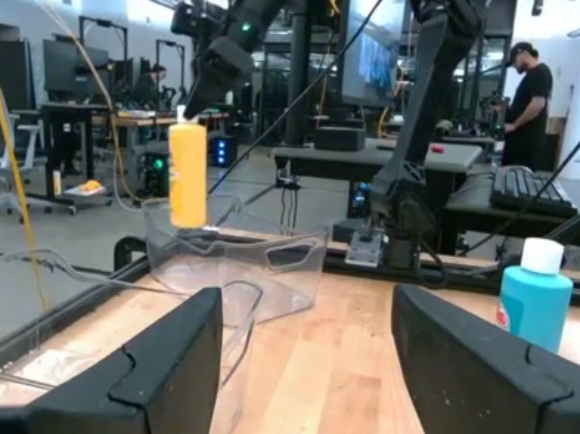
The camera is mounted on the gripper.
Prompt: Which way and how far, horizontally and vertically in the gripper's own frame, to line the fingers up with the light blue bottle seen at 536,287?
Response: right: 204 mm, down: 121 mm

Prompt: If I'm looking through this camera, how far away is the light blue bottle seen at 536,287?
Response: 369 mm

